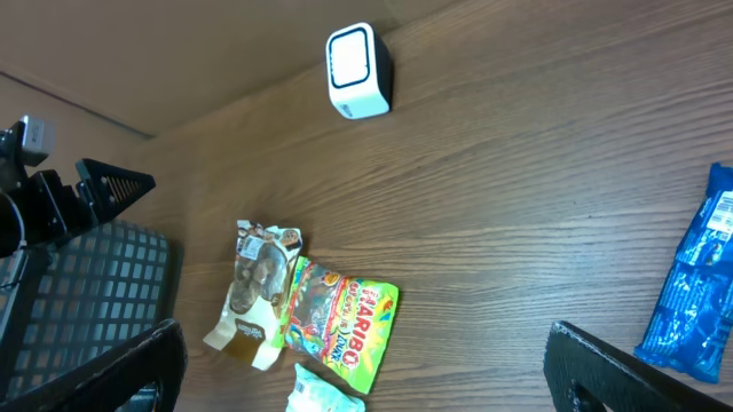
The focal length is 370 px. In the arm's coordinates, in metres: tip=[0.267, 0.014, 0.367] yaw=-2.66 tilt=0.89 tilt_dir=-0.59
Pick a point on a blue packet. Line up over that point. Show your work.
Blue packet: pixel (688, 330)
Where the gripper would land: (540, 331)
Error right in the image ≈ 0.121 m
Error up in the image ≈ 0.002 m
Image right, in the arm's axes = (cos(yaw), sin(yaw)) = (cos(-2.66), sin(-2.66)) = (-0.886, -0.463)
Image up, in the arm's axes = (-sin(yaw), cos(yaw)) = (0.463, -0.886)
Move = error right × image right + error up × image up = 0.121 × (-0.886, -0.463) + 0.002 × (0.463, -0.886) = (-0.106, -0.058) m
Goal = tip + move = (0.267, 0.014) + (-0.106, -0.058) = (0.161, -0.044) m
Length of the move = √((-0.106)² + (-0.058)²) = 0.121 m
Lined up before the move (within 0.02 m)? 0.121 ≥ 0.02, so no
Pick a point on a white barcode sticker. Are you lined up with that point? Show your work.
White barcode sticker: pixel (722, 218)
Where the gripper would land: (540, 331)
Error right in the image ≈ 0.163 m
Error up in the image ≈ 0.095 m
Image right, in the arm's axes = (cos(yaw), sin(yaw)) = (cos(-2.66), sin(-2.66)) = (-0.886, -0.463)
Image up, in the arm's axes = (-sin(yaw), cos(yaw)) = (0.463, -0.886)
Move = error right × image right + error up × image up = 0.163 × (-0.886, -0.463) + 0.095 × (0.463, -0.886) = (-0.100, -0.160) m
Goal = tip + move = (0.267, 0.014) + (-0.100, -0.160) = (0.167, -0.146) m
Length of the move = √((-0.100)² + (-0.160)²) = 0.189 m
Lined up (within 0.02 m)? 0.189 ≥ 0.02, so no
